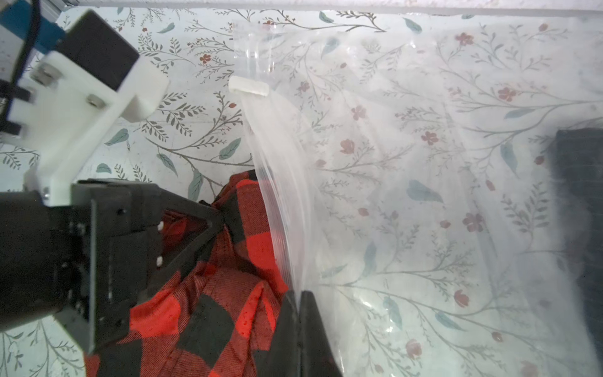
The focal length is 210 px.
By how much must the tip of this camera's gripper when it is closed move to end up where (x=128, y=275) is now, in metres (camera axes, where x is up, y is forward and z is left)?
(0.009, 0.010, 0.086)

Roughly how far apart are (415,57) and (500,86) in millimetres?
89

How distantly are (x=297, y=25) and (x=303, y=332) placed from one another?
32.0cm

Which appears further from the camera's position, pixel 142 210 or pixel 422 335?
pixel 422 335

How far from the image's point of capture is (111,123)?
0.11 m

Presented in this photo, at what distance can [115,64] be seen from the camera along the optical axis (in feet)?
0.36

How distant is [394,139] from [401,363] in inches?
7.12

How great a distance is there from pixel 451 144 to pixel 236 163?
0.22 m

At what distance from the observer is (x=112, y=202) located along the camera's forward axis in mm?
95

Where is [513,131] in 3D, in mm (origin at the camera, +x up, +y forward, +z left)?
(49, 203, -207)

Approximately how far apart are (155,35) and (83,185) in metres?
0.32

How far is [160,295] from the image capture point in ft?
0.48

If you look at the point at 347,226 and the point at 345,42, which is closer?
the point at 347,226

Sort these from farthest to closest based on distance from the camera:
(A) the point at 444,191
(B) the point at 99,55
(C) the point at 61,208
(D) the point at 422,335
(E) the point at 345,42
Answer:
(E) the point at 345,42 > (A) the point at 444,191 > (D) the point at 422,335 > (B) the point at 99,55 > (C) the point at 61,208

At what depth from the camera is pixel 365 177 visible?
0.21m

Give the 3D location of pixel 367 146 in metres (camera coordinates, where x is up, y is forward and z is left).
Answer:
(0.037, 0.218, -0.070)

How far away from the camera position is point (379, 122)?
0.735 feet

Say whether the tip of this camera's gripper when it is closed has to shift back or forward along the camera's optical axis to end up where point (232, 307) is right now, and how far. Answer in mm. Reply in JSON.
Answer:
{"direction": "forward", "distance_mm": 43}

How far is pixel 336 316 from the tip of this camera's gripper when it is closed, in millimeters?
102

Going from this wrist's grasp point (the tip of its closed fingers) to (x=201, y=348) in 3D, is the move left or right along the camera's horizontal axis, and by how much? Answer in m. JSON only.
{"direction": "left", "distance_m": 0.062}

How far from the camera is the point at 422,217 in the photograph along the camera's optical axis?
7.53 inches

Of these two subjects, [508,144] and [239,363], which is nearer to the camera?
[239,363]

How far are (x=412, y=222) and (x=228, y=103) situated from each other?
0.23m

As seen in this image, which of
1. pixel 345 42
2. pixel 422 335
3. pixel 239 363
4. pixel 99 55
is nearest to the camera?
pixel 99 55

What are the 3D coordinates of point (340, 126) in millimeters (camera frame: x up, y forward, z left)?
(60, 229, -45)

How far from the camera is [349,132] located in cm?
22.5

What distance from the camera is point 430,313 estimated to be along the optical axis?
0.17 metres
